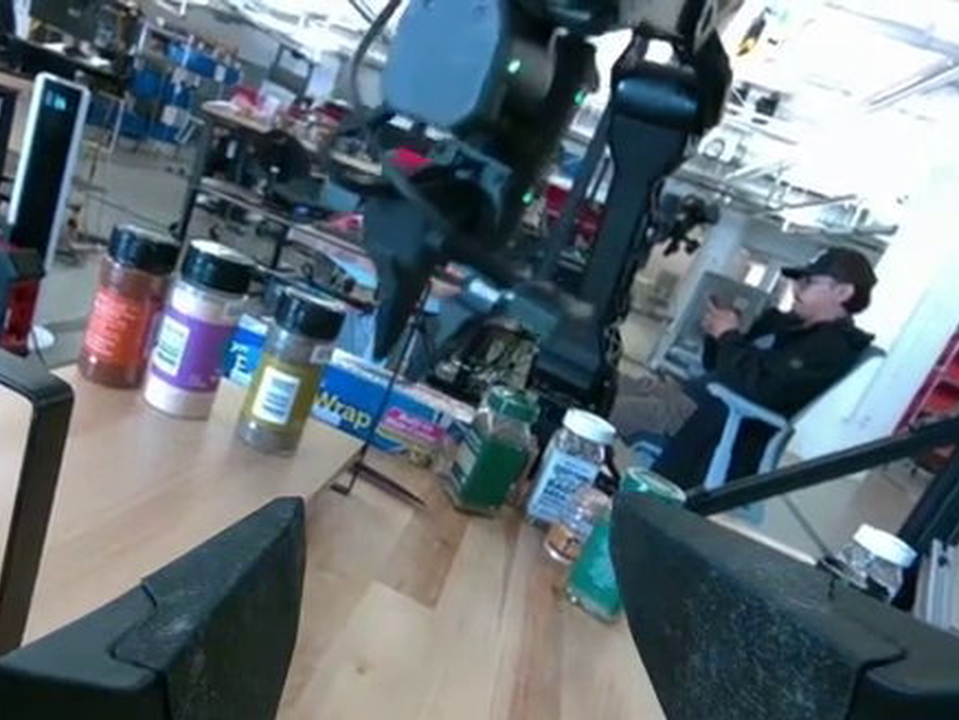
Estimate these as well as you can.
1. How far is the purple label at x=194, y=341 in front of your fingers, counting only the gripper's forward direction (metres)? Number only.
0.344
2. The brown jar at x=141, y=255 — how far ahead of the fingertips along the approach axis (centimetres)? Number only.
35.7
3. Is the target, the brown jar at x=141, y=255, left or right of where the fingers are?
left
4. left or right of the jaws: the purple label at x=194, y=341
left
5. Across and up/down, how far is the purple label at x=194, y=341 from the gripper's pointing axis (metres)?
left by 0.134, down by 0.063
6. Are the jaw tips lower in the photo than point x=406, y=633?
no
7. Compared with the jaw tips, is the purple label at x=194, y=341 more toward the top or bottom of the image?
top
